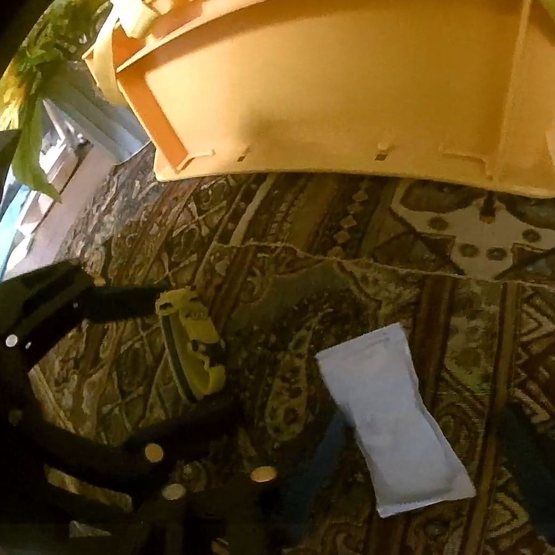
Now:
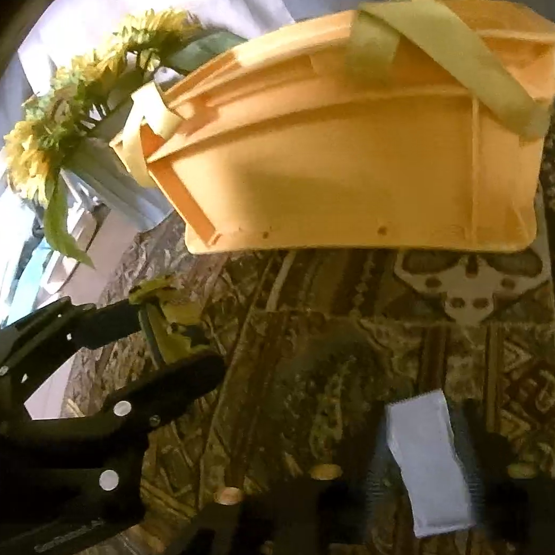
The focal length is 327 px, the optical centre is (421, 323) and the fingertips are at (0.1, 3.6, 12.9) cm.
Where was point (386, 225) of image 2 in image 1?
[387, 149]
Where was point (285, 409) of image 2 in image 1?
[237, 368]
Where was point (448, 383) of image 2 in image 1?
[450, 351]
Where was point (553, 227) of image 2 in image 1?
out of view
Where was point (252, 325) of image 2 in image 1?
[212, 262]
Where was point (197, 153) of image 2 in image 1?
[173, 58]
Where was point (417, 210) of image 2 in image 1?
[429, 132]
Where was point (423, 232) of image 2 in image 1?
[433, 160]
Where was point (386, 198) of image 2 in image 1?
[392, 115]
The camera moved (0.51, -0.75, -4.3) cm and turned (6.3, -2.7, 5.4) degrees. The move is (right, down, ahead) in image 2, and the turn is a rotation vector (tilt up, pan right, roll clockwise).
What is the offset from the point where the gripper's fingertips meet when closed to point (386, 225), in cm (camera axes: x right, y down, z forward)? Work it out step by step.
Match in image 1: (387, 149)
Lens distortion: too large to triangulate
Depth by eye: about 21.0 cm
Right of the camera: about -2.4 cm
Down from the camera: about -6.5 cm
From the fingertips = (right, down, depth) - fingertips = (-2.4, -6.5, 21.0) - (0.1, 3.6, 12.9) = (-2.5, -10.1, 8.1) cm
Between the fingers? no
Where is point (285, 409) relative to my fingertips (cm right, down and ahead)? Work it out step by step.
Match in image 1: (237, 368)
Lens distortion: too large to triangulate
Depth by eye: about 17.4 cm
Right of the camera: about -8.0 cm
Down from the camera: about 5.0 cm
From the fingertips = (right, down, depth) - fingertips = (-8.0, 5.0, 17.4) - (0.1, 3.6, 12.9) = (-8.1, 1.4, 4.5) cm
Between the fingers? no
